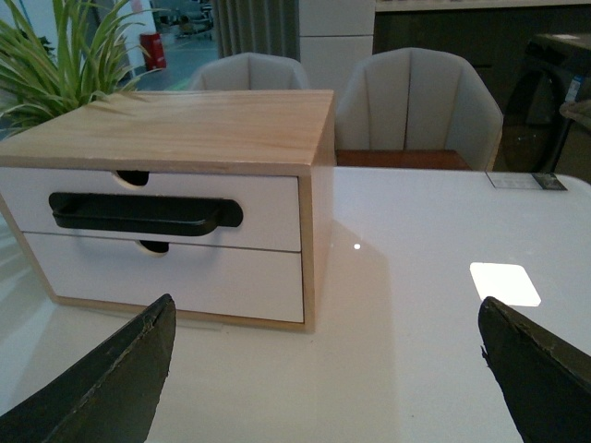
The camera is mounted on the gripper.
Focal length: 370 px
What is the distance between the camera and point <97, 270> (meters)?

0.425 m.

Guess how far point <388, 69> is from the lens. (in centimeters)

109.8 cm.

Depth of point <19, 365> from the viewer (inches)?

16.3 in.

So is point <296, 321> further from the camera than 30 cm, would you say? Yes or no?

Yes.

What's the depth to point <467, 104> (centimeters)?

106.4 cm.

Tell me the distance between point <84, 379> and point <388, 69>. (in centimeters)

118.7 cm.

